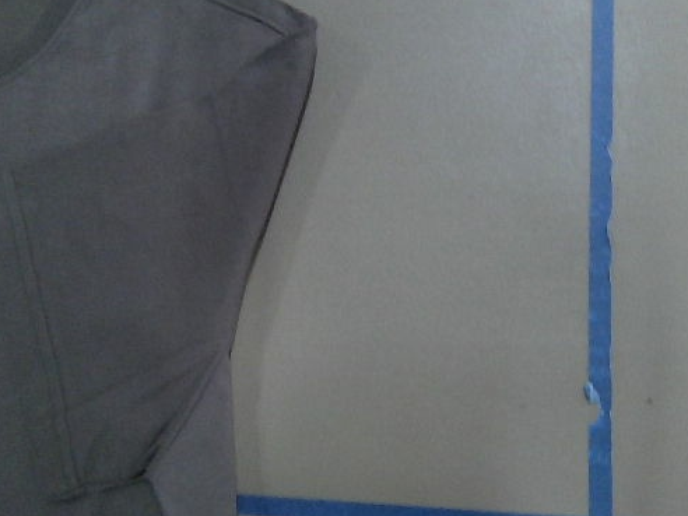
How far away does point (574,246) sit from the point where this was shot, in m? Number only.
0.30
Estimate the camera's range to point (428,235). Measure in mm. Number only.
309
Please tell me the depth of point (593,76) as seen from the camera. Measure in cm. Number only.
31
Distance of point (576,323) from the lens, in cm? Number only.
29
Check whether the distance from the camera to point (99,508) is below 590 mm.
Yes
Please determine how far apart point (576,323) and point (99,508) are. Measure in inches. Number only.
10
